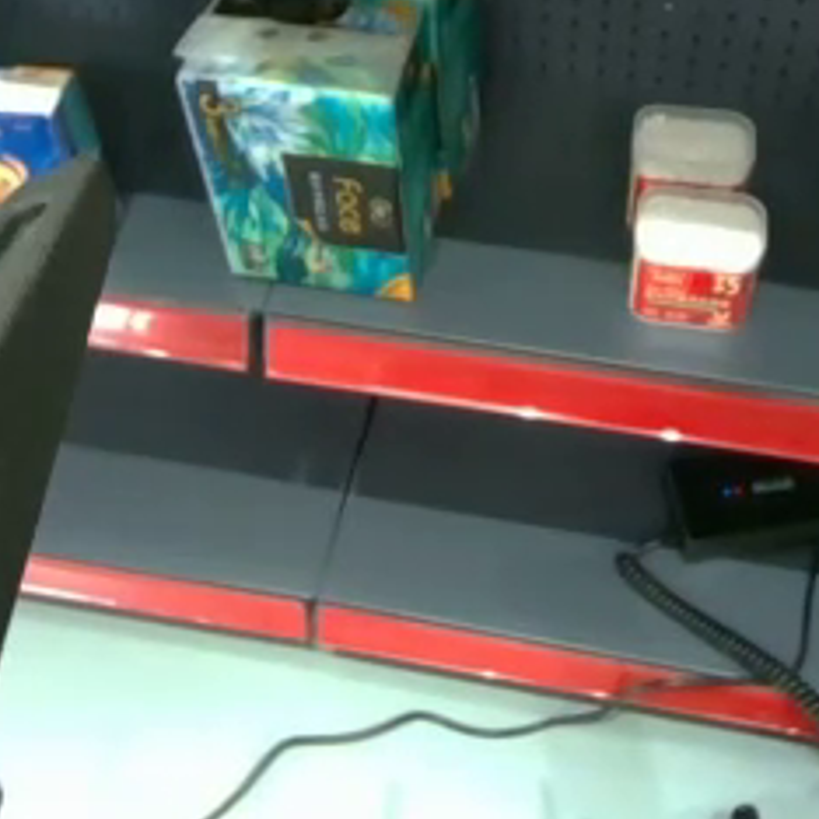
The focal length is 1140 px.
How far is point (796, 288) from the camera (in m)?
0.768
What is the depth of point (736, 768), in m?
0.961
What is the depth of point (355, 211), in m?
0.695
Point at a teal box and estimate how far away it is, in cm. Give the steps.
Pixel: (306, 96)
Opposite edges: (194, 143), (435, 143)
Size in the image = 435 - 194 = 241 px
Actual size ~ 14.5 cm
Depth = focal length * actual size / size in the image = 1140 * 14.5 / 241 = 68.6 cm
